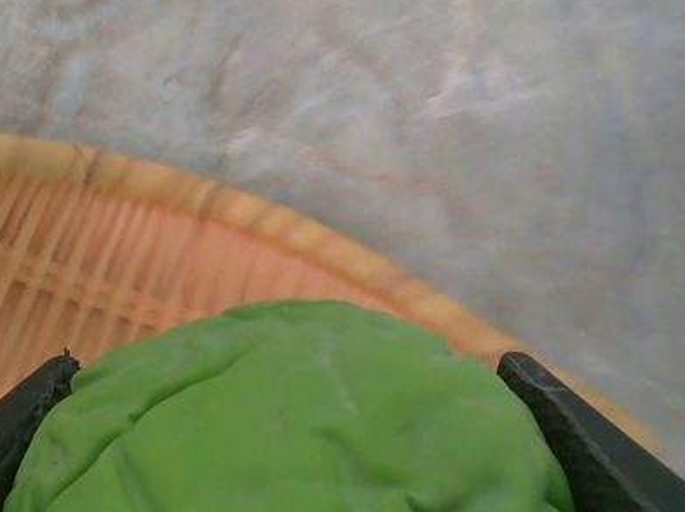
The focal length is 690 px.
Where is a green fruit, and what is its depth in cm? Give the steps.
Position in the image: (321, 437)
Opposite edges: (33, 437), (541, 437)
Size in the image = 541 - 33 = 508 px
True size ~ 5.2 cm
Distance = focal length * true size / size in the image = 690 * 5.2 / 508 = 7.1 cm
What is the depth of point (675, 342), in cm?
23.8
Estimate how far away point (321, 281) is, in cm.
17.7
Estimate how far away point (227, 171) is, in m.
0.208
